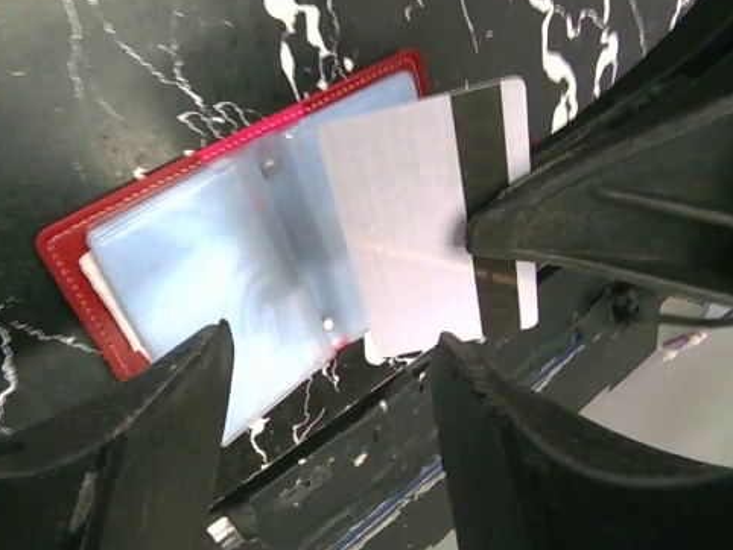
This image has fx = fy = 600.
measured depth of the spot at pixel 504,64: 0.279m
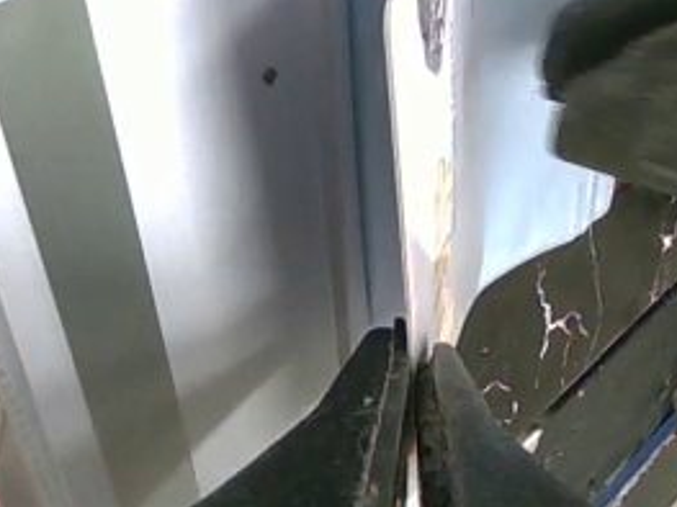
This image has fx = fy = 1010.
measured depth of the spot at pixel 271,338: 0.152m
